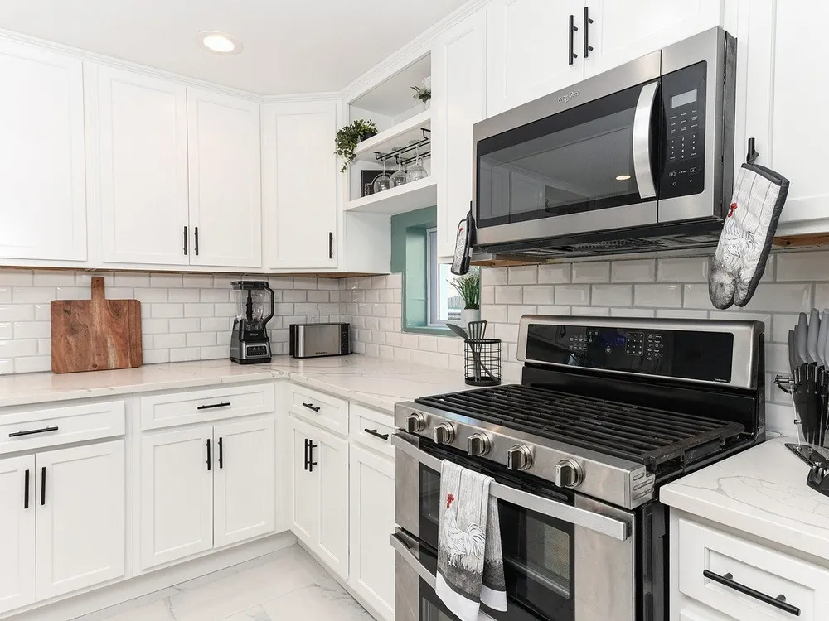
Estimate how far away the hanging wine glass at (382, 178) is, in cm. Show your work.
Opposite edges: (383, 160), (386, 190)
Physical size across the view ~ 15.5 cm
Size in pixels = sqrt((386 - 383)**2 + (190 - 160)**2) = 30 px
Focal length ~ 500 px
Distance = focal length * physical size / size in pixels = 500 * 15.5 / 30 = 258.3 cm
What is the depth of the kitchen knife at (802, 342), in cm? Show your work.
Opposite edges: (801, 312), (801, 363)
Physical size across the view ~ 12.0 cm
Size in pixels = 363 - 312 = 51 px
Distance = focal length * physical size / size in pixels = 500 * 12.0 / 51 = 117.6 cm
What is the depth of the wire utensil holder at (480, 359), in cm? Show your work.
Opposite edges: (483, 337), (482, 386)
Physical size across the view ~ 19.3 cm
Size in pixels = sqrt((483 - 482)**2 + (386 - 337)**2) = 49 px
Distance = focal length * physical size / size in pixels = 500 * 19.3 / 49 = 196.9 cm
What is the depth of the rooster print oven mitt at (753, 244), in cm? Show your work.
Opposite edges: (767, 168), (724, 309)
Physical size across the view ~ 30.7 cm
Size in pixels = sqrt((767 - 724)**2 + (309 - 168)**2) = 147 px
Distance = focal length * physical size / size in pixels = 500 * 30.7 / 147 = 104.4 cm
